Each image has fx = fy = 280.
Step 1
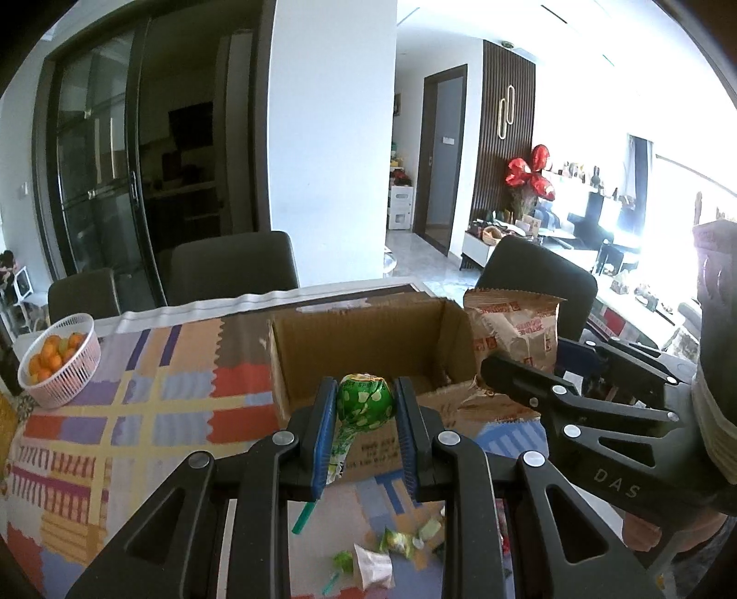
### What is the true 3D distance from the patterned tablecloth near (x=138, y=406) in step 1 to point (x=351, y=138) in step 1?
52.0 inches

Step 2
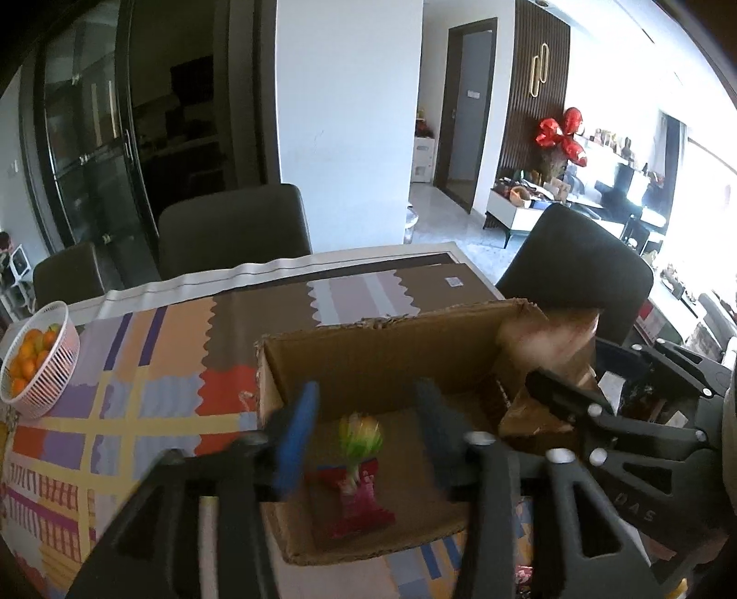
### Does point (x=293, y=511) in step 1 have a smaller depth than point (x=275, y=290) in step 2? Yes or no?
yes

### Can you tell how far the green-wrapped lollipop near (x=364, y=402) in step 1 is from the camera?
4.2 inches

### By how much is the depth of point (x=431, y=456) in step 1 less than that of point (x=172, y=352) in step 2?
11.0 inches

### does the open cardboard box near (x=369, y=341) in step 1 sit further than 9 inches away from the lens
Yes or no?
yes

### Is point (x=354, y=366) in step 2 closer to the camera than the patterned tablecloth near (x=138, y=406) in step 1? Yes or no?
yes

